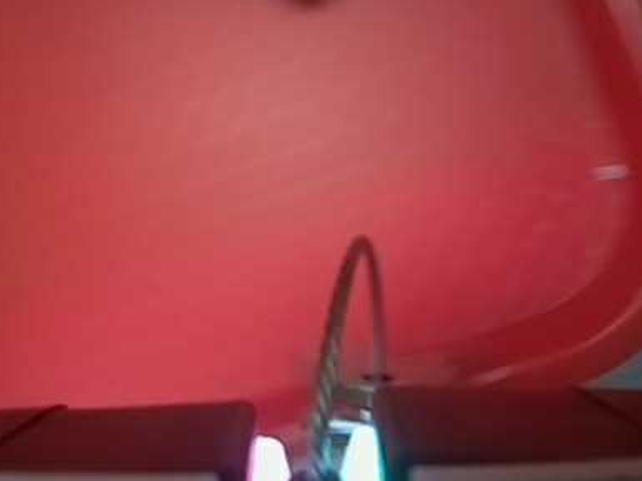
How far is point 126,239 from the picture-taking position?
167mm

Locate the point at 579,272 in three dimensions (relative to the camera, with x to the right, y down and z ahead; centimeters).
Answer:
(7.6, 0.9, 16.1)

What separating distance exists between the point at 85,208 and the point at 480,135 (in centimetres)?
12.3

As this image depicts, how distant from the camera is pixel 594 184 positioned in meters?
0.162

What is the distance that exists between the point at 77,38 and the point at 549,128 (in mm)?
147

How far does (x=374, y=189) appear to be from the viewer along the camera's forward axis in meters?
0.165

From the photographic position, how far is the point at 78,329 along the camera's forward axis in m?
0.168

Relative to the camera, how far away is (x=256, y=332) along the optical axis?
0.166 meters

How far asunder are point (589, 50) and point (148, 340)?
15.8cm

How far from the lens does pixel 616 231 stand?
0.531 feet

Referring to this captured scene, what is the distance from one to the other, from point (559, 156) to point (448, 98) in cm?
3.7

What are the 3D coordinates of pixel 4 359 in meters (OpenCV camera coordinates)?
(-0.102, 0.039, 0.169)

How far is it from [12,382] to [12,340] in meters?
0.014

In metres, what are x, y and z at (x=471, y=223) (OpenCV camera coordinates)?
(0.045, -0.005, 0.164)

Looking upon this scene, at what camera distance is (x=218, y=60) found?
0.542 ft

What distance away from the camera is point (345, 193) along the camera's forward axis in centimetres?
16.5

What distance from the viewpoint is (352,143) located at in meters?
0.165

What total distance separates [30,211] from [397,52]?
0.124m
